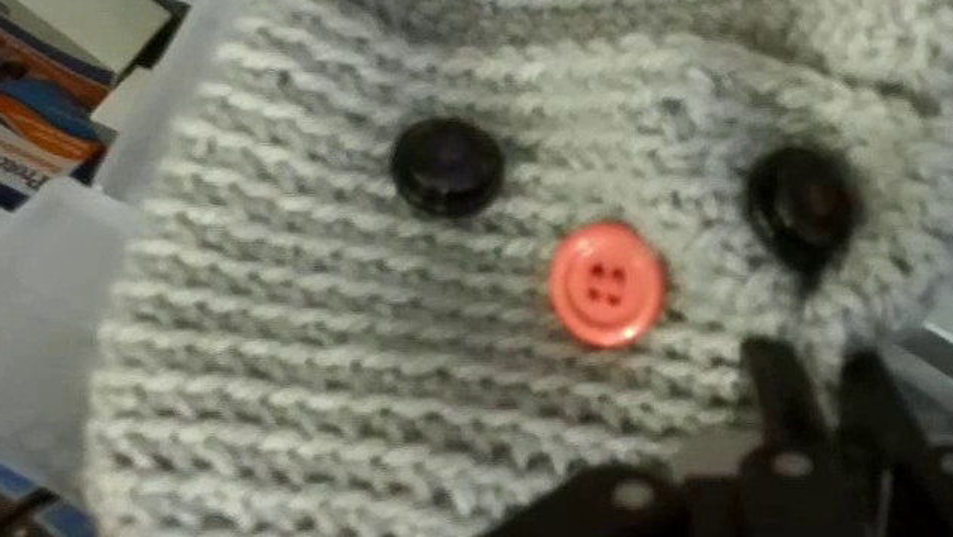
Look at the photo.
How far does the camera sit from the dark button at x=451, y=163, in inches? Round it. 7 inches
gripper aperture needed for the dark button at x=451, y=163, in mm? 17 millimetres
